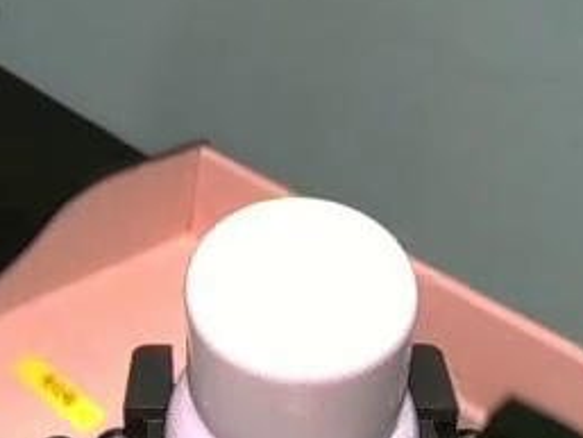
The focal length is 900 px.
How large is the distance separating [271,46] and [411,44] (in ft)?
0.400

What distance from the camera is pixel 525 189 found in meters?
0.554

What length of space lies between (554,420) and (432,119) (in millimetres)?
291

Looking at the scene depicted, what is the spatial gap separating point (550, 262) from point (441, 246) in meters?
0.076

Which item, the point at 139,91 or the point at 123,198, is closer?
the point at 123,198

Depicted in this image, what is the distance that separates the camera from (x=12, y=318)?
0.419 meters

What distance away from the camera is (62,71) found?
2.703ft

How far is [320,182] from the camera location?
0.660 meters

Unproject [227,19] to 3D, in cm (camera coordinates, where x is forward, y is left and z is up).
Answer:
(66.6, 4.8, 15.2)

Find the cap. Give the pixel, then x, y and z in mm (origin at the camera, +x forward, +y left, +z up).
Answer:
[298,332], at (126, -1, -15)

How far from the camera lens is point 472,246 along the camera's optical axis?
1.945 feet

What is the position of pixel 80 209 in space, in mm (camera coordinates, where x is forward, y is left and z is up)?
(431, 102, 5)

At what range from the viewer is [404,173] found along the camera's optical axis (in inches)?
23.95

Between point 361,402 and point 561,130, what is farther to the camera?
point 561,130

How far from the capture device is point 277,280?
5.25 inches

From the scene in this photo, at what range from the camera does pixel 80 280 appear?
452 millimetres

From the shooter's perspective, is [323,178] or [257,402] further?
[323,178]

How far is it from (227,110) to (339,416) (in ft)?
1.918
